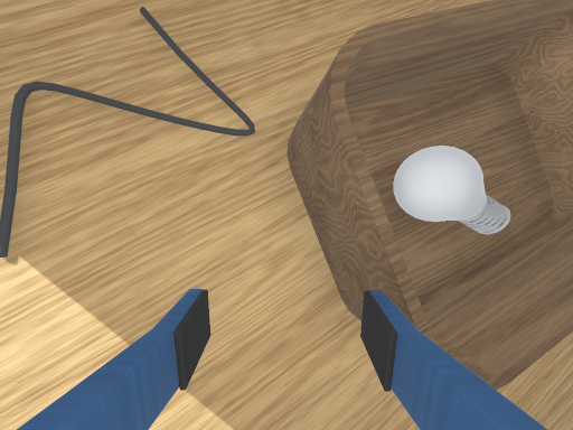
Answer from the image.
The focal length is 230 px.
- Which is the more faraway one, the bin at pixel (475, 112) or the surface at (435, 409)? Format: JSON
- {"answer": "bin at pixel (475, 112)"}
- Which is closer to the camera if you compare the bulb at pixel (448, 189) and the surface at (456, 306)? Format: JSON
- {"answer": "bulb at pixel (448, 189)"}
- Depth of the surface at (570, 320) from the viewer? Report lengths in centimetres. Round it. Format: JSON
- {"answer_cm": 12}
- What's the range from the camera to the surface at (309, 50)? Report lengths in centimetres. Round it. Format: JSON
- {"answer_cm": 18}
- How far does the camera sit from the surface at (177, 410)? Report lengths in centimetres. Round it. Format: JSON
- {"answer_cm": 14}
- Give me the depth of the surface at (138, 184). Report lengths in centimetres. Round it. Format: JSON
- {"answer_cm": 15}
